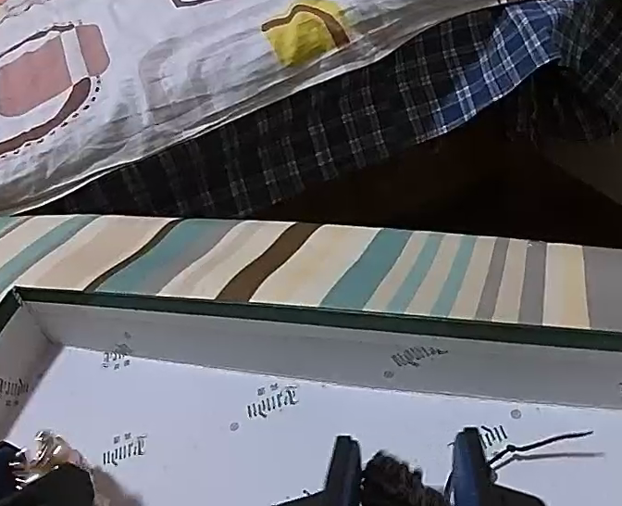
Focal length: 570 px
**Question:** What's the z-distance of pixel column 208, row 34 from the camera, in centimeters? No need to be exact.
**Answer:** Approximately 53cm

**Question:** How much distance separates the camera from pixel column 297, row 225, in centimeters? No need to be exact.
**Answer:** Approximately 31cm

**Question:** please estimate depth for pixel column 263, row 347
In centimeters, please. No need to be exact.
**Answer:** Approximately 19cm

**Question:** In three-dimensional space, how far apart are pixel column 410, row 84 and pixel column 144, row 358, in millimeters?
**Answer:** Approximately 467mm

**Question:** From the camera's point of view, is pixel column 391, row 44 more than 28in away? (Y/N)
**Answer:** N

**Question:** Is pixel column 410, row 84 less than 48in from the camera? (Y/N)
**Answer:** Y

